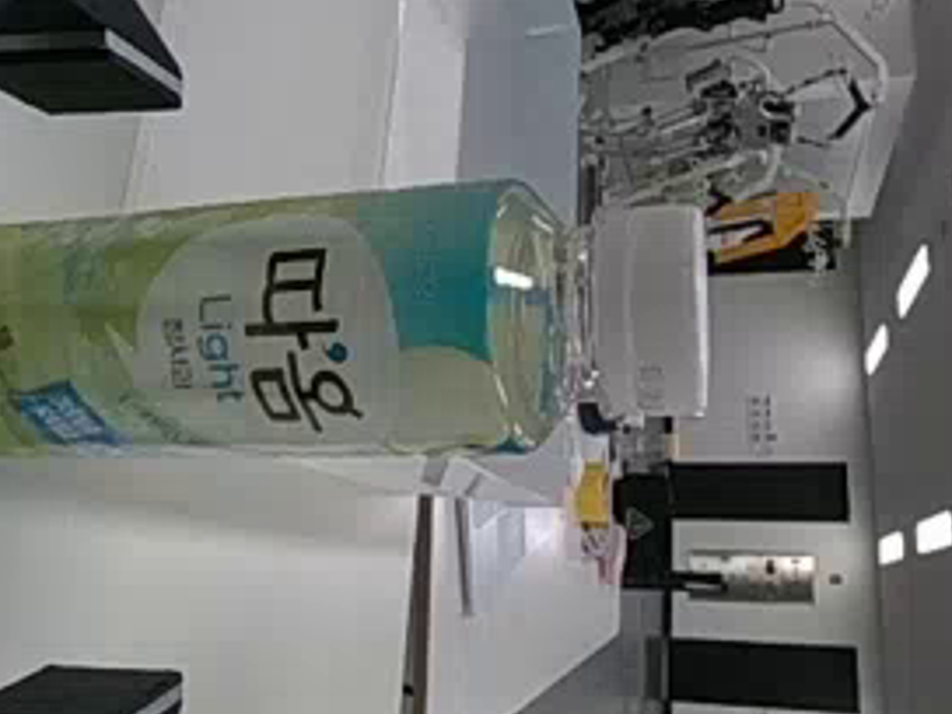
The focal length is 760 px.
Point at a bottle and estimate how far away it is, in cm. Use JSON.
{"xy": [355, 327], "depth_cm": 13.2}
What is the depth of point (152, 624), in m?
0.244
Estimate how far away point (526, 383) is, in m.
0.134
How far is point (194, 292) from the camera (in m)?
0.139
